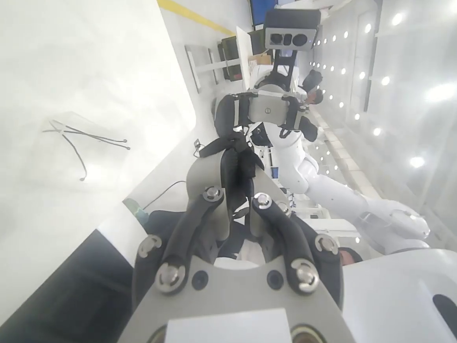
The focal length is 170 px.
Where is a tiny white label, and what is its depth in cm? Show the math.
Location: (252, 337)
Edges: (166, 336), (290, 336)
Span in the image = 290 - 166 = 124 px
Actual span ≈ 3.3 cm
Distance = focal length * actual span / span in the image = 170 * 3.3 / 124 = 4.5 cm
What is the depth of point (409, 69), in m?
3.890
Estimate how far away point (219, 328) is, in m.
0.049
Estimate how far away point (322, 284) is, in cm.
5.7
